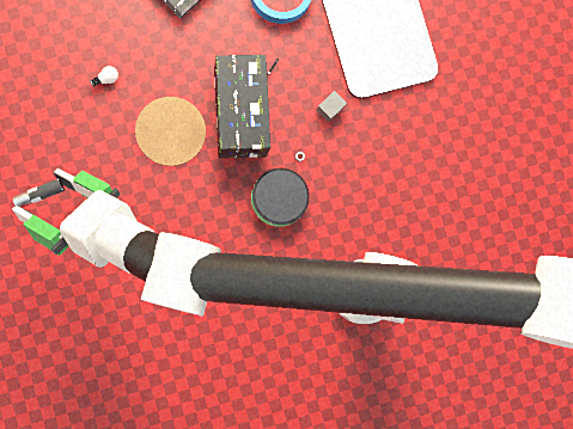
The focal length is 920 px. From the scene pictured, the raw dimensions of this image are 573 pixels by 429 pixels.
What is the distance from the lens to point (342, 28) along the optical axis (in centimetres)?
143.4

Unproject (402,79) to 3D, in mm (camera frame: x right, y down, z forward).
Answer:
(180, -210, 1435)

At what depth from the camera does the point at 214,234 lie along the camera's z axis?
1376 mm

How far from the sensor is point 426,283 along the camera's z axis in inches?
36.81

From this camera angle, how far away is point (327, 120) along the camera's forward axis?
4.633ft

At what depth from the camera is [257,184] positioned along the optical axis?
135.7 centimetres

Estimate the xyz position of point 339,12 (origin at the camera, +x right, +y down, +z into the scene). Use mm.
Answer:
(82, -314, 1437)

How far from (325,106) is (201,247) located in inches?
17.48

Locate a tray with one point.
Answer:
(376,22)

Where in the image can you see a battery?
[38, 192]

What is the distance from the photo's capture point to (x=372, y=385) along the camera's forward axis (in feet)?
4.51

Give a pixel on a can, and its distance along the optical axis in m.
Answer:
(280, 197), 1.359 m

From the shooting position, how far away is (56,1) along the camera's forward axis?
1392 mm

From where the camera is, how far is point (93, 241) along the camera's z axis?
1105 millimetres
